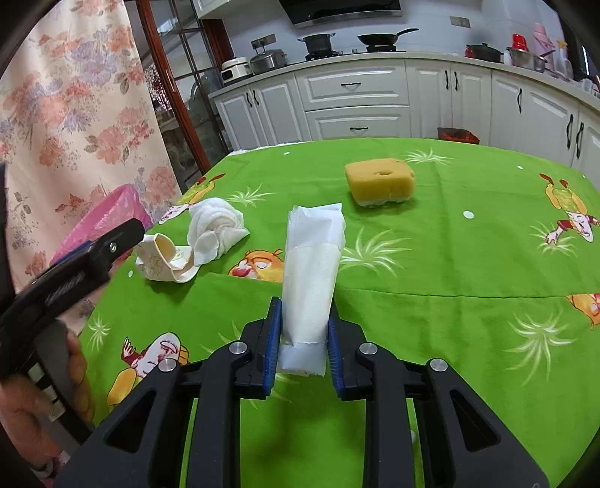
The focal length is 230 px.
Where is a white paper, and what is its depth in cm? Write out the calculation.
Location: (315, 243)
Edges: (283, 285), (333, 289)
Size in pixels = √((333 - 283)² + (289 - 285)²) = 50 px
Physical size ≈ 2.5 cm
Depth = focal length × physical size / size in pixels = 230 × 2.5 / 50 = 11.5 cm
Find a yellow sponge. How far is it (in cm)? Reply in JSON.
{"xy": [375, 182], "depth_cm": 20.2}
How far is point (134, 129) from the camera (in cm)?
49.0
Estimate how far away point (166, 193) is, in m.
0.640
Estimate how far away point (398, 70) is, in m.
1.016
